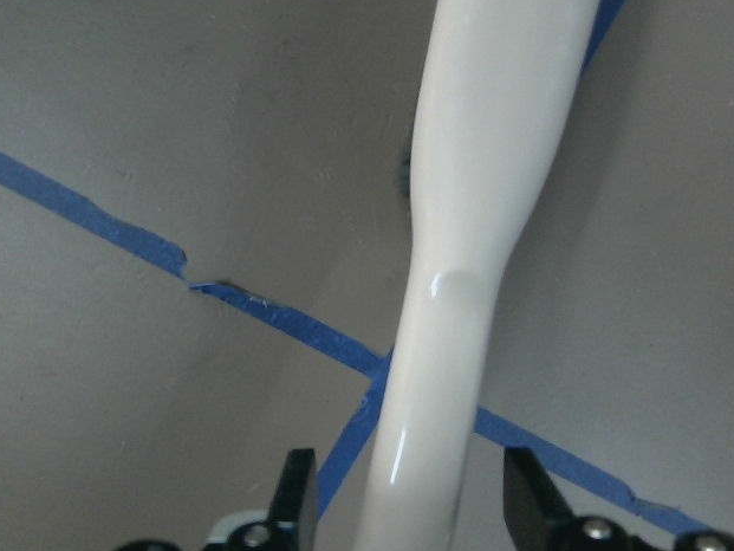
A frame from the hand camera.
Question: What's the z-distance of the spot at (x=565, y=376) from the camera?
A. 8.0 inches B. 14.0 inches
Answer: A. 8.0 inches

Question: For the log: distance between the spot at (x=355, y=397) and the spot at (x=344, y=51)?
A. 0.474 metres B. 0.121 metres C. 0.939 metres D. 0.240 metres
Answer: B. 0.121 metres

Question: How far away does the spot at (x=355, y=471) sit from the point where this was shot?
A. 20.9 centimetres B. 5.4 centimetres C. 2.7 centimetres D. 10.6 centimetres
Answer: A. 20.9 centimetres

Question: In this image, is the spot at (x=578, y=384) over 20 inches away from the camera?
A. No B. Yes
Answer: A. No

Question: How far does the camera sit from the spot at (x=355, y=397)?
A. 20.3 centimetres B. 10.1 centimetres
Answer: A. 20.3 centimetres

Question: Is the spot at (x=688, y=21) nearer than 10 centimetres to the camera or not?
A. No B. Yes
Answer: A. No

